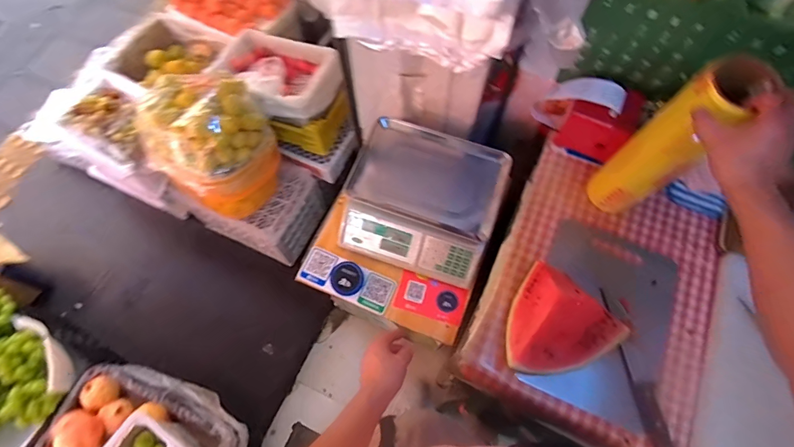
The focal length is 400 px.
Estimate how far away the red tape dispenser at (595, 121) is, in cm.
84.1
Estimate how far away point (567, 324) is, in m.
0.608
